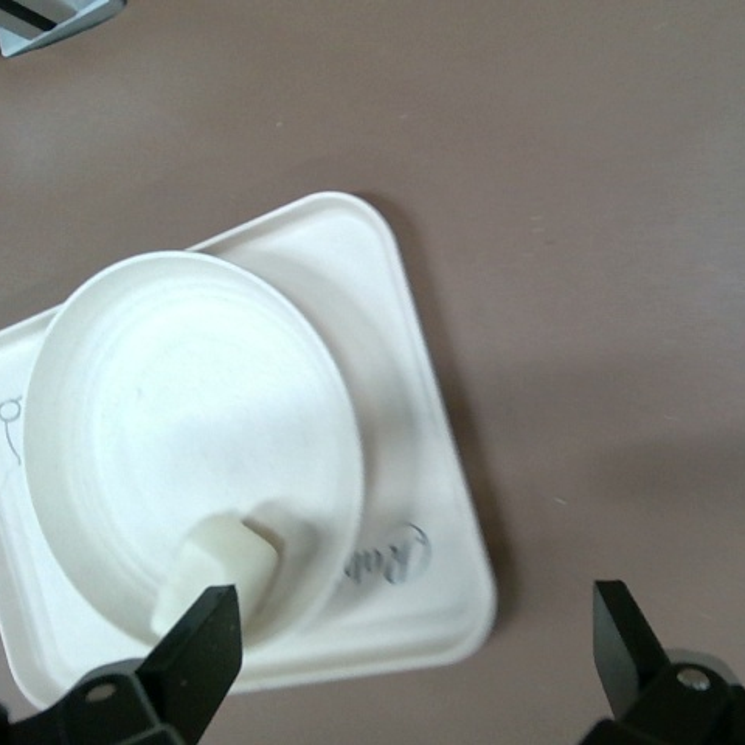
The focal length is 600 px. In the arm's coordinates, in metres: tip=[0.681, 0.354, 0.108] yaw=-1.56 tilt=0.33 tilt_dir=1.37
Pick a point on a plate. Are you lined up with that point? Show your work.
Plate: pixel (190, 399)
Going straight down, the gripper lands at: (509, 497)
Gap right in the image ~ -0.162 m
Gap up in the image ~ 0.042 m
Image right, in the arm's axes = (cos(yaw), sin(yaw)) = (cos(-1.56), sin(-1.56)) = (0.011, -1.000)
Image up, in the arm's axes = (-sin(yaw), cos(yaw)) = (1.000, 0.011)
Move = gap right * image right + gap up * image up = -0.162 * (0.011, -1.000) + 0.042 * (1.000, 0.011) = (0.040, 0.162) m
Goal = tip + move = (0.681, 0.354) + (0.040, 0.162) = (0.721, 0.516) m
Distance to move = sqrt(0.040**2 + 0.162**2) = 0.167 m
Lined up (within 0.02 m)? 0.167 >= 0.02, so no
